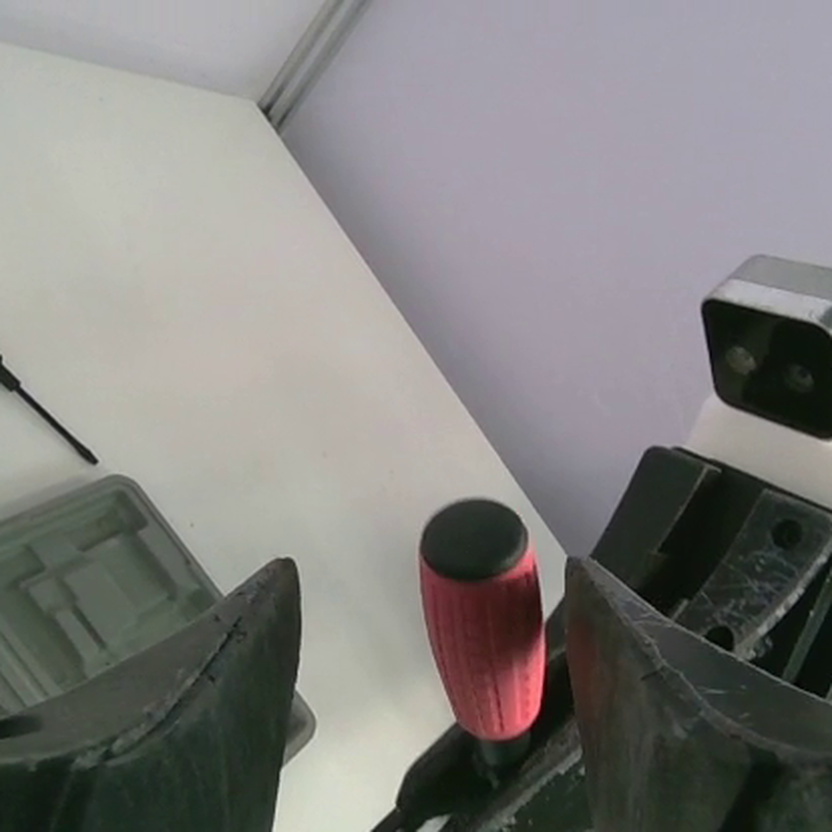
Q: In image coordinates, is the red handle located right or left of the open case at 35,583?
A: right
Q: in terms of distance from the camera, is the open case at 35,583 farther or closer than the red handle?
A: farther
